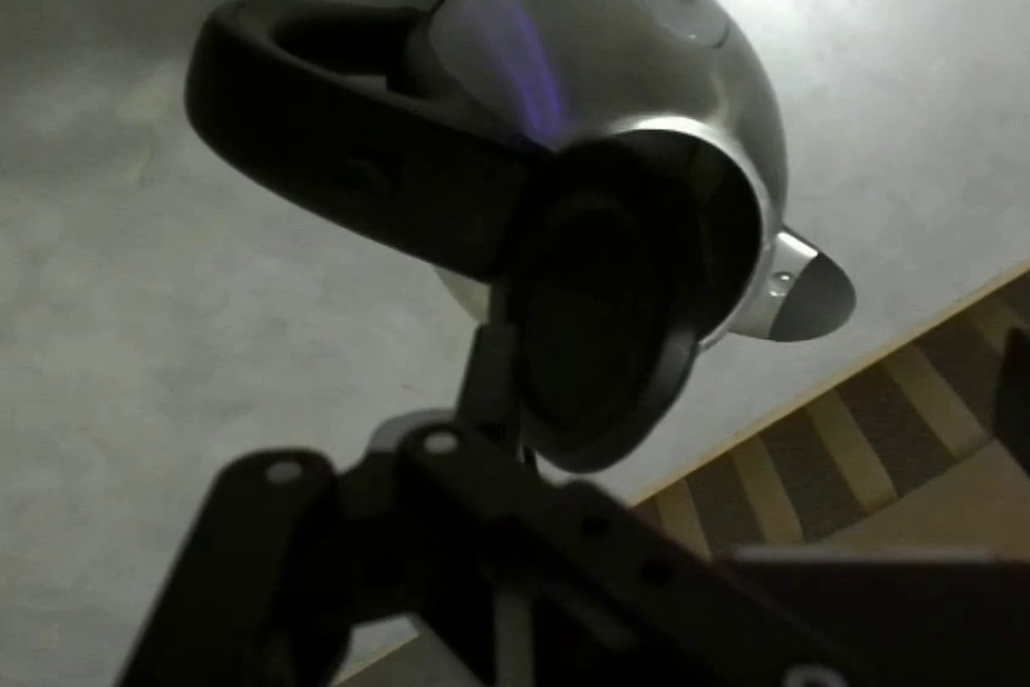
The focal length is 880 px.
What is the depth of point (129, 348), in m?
0.491
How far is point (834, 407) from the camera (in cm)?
60.2
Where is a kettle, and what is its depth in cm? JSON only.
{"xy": [392, 112], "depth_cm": 23.3}
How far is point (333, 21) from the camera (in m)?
0.324
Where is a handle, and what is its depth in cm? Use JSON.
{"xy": [387, 160], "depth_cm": 23.5}
